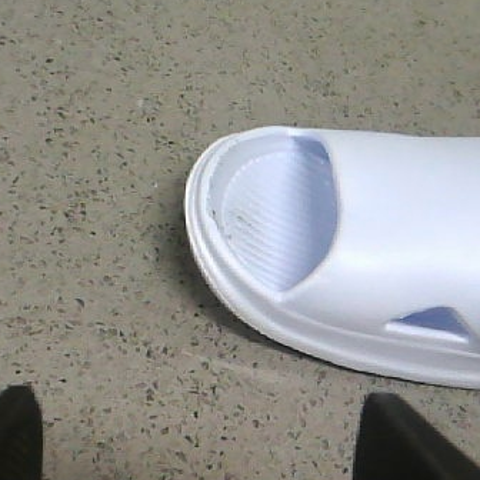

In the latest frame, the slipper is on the right.
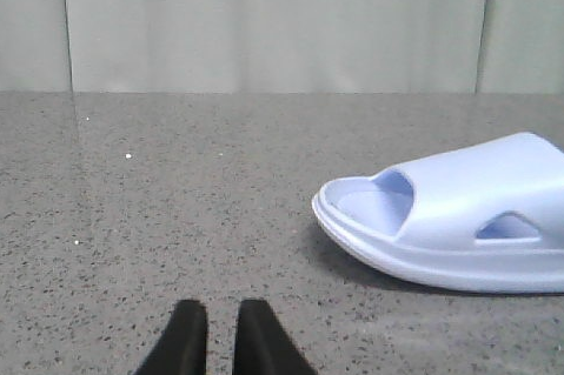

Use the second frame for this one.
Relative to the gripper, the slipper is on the right.
